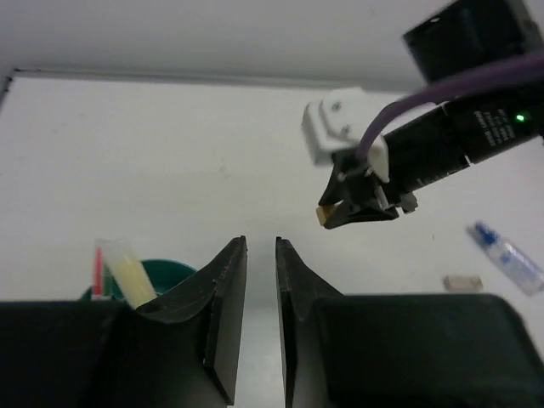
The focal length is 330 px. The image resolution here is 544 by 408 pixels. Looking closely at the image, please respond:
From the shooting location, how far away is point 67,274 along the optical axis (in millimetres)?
410

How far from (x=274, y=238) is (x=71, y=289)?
26.6 centimetres

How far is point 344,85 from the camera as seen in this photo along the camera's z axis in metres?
0.746

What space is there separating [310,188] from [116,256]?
0.339 meters

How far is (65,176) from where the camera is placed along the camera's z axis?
48.5cm

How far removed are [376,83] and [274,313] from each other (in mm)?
602

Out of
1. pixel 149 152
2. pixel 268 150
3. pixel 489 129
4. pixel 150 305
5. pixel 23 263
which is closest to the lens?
pixel 150 305

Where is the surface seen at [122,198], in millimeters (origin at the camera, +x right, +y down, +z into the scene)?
(-221, -9, 481)

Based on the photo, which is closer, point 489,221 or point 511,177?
point 489,221

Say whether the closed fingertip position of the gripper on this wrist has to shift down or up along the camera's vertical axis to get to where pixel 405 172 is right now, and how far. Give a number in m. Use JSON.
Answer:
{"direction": "up", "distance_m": 0.045}

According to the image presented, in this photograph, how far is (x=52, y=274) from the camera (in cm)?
40.8

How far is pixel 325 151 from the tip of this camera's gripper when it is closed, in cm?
9.9

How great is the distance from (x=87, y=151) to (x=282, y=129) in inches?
12.86

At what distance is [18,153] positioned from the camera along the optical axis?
494 mm

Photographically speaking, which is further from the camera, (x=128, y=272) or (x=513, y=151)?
(x=513, y=151)

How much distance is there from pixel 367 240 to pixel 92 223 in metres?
0.394

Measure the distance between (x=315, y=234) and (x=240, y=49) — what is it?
0.427 m

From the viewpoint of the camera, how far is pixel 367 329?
0.125 feet

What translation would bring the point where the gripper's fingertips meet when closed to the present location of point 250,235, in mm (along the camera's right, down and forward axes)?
(-29, 26, 330)

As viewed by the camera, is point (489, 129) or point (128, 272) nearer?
point (489, 129)

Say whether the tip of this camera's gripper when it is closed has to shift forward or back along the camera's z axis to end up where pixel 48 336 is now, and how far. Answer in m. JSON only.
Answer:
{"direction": "back", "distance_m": 0.115}

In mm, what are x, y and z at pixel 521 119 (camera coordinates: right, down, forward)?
(173, -60, 232)

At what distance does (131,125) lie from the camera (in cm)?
56.1

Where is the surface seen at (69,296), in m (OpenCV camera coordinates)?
(-0.248, 0.110, 0.397)

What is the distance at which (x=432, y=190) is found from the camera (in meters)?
0.580

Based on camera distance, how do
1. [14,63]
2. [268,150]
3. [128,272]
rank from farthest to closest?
[14,63] → [268,150] → [128,272]

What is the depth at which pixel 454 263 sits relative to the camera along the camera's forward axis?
50.3 cm
